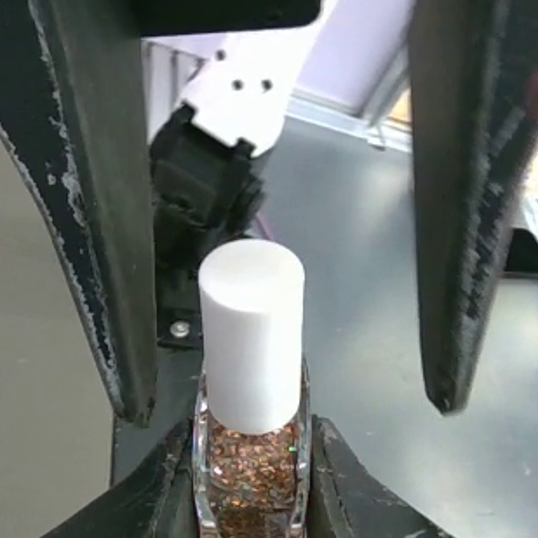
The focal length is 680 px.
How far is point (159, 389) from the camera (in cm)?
51.1
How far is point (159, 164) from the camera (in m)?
0.478
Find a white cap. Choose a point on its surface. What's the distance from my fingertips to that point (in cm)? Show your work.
Where the fingertips would meet: pixel (253, 435), depth ~ 14.9 cm
White cap: pixel (249, 277), depth ~ 9.8 cm
Forward = object depth - fingertip depth = 9.8 - 14.9 = -5.1 cm
Right of the fingertips ~ -0.1 cm
Down from the fingertips ~ -2.9 cm
Distance = sqrt(forward**2 + right**2 + down**2) = sqrt((-5.1)**2 + (-0.1)**2 + (-2.9)**2) = 5.9 cm
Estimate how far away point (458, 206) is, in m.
0.095
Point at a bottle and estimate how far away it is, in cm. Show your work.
Location: (253, 403)
Opposite edges: (197, 403), (307, 403)
Size in the image = 307 - 197 = 110 px
True size ~ 1.9 cm
Depth = focal length * true size / size in the image = 680 * 1.9 / 110 = 11.7 cm
